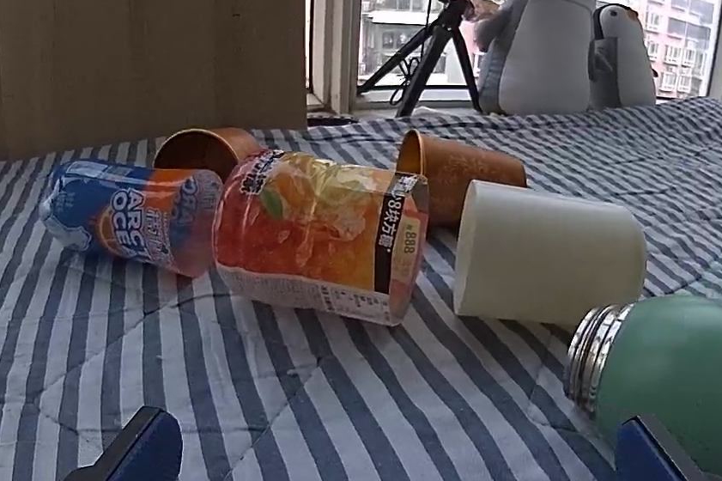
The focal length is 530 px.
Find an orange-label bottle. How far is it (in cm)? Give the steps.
Position in the image: (320, 242)
Endpoints: (213, 215), (421, 252)
Span in pixels = sqrt((421 - 213)**2 + (252 - 215)**2) = 211 px
Actual span ~ 10.5 cm
Depth = focal length * actual span / span in pixels = 530 * 10.5 / 211 = 26.4 cm
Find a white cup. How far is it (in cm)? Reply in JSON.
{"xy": [548, 264], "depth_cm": 25.2}
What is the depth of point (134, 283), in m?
0.295
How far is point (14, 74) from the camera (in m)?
0.467
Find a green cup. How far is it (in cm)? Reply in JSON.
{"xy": [715, 401], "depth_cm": 14.3}
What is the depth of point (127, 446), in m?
0.086
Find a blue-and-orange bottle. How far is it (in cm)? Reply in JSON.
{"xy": [131, 221], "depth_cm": 28.1}
